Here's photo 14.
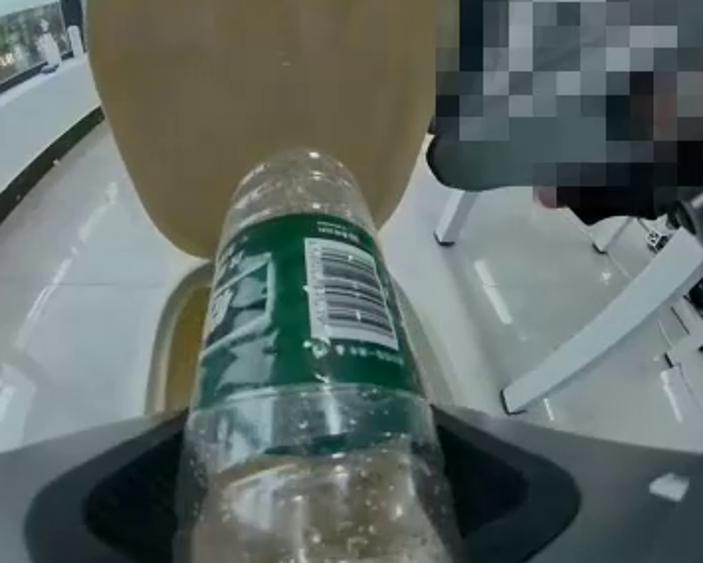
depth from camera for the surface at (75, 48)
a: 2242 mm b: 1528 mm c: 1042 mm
c
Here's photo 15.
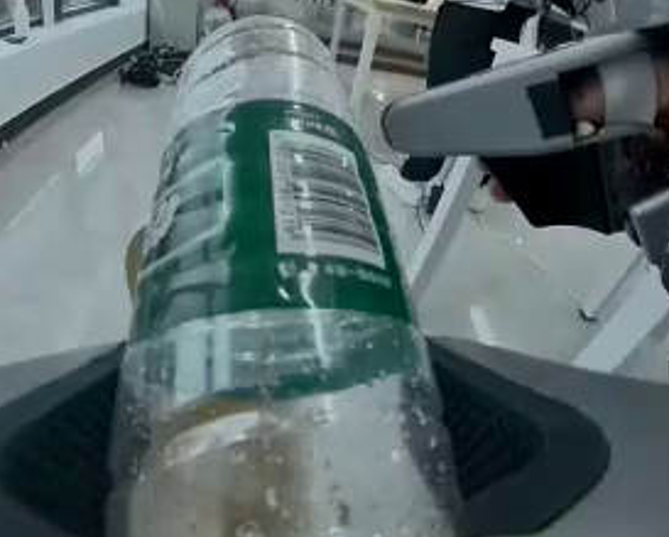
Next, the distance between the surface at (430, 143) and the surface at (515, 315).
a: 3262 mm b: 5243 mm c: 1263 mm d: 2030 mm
c
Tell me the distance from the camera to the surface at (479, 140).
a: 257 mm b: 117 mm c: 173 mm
b
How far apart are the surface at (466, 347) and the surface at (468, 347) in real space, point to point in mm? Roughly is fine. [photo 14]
6 mm
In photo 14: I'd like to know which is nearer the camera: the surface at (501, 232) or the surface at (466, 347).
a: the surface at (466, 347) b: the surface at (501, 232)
a
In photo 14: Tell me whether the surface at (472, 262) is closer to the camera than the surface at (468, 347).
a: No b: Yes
a
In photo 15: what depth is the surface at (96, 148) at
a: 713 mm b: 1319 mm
b
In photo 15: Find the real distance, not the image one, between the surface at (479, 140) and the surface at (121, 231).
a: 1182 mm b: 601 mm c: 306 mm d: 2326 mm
a
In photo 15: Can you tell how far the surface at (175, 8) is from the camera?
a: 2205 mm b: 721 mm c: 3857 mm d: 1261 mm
a
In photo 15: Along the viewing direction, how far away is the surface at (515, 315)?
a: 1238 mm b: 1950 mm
a
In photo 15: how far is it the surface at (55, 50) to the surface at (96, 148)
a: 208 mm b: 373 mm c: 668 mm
c
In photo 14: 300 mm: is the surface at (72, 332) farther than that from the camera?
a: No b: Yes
b
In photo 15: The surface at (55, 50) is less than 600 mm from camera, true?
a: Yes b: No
b
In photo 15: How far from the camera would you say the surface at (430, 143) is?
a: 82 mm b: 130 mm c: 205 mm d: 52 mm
b
